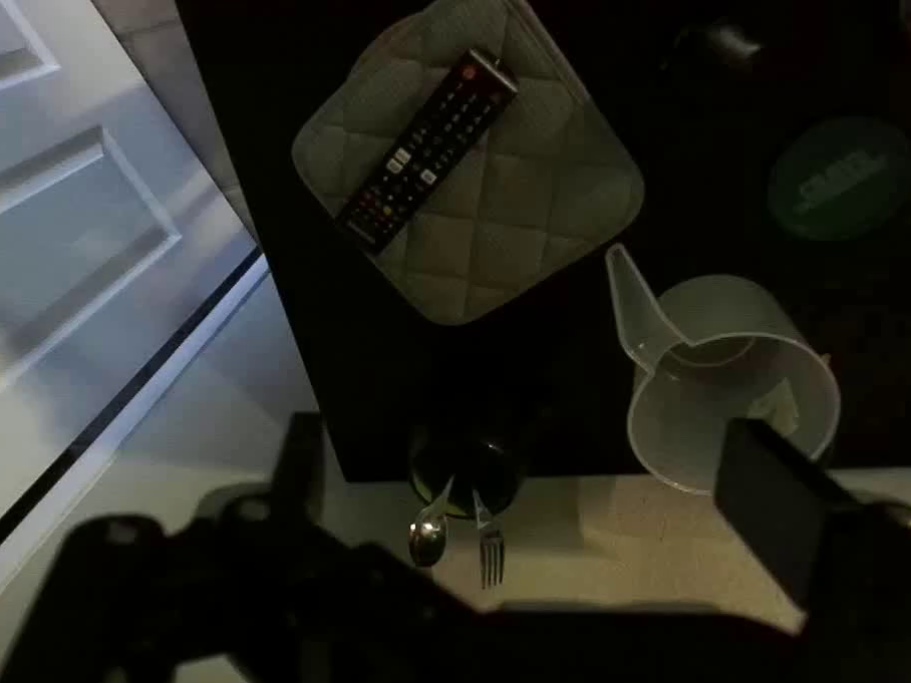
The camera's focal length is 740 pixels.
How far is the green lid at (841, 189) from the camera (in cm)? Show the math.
True size ~ 8.5 cm
Opposite edges: (841, 117), (841, 241)
Size in pixels = 241 - 117 = 124 px
Depth = focal length * true size / size in pixels = 740 * 8.5 / 124 = 50.7 cm
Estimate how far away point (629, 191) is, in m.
0.52
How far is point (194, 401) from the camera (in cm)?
102.7
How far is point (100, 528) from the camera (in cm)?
10.6
